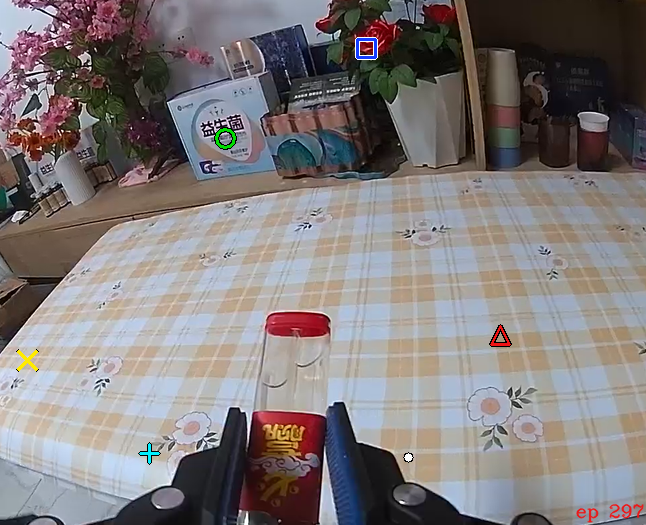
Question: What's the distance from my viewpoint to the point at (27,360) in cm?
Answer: 50.0 cm.

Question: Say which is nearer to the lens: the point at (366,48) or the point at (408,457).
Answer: The point at (408,457).

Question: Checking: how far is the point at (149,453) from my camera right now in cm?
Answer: 33.0 cm.

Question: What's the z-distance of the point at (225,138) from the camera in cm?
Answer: 96.6 cm.

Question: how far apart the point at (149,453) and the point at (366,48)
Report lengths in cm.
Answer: 65.1 cm.

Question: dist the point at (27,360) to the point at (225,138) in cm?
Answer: 68.2 cm.

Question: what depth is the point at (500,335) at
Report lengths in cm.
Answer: 37.1 cm.

